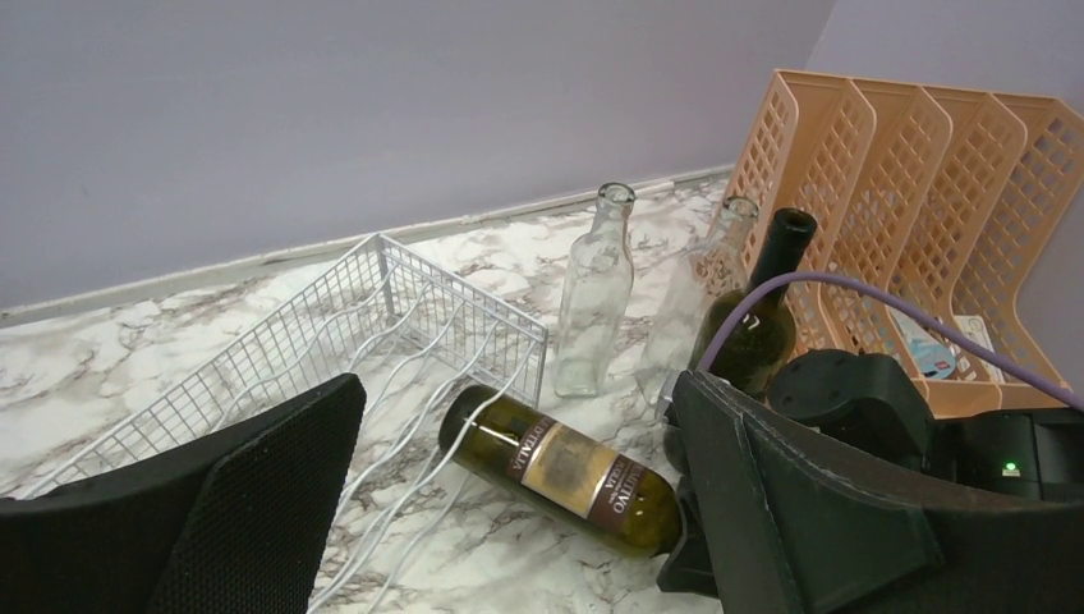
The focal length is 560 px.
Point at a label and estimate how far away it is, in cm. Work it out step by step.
Location: (584, 476)
Edge pixels: (520, 444), (631, 501)
Size in pixels = √((631 − 520)² + (501 − 444)²) = 125 px
Real size ≈ 9.8 cm
Depth = focal length × real size / size in pixels = 560 × 9.8 / 125 = 43.9 cm
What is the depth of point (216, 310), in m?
0.642
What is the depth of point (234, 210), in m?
0.651
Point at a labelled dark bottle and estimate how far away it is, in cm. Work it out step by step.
Location: (532, 457)
Edge pixels: (555, 517), (594, 441)
Size in pixels = √((594 − 555)² + (517 − 441)²) = 85 px
Real size ≈ 6.8 cm
Depth = focal length × real size / size in pixels = 560 × 6.8 / 85 = 44.8 cm
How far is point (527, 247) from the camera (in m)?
0.766
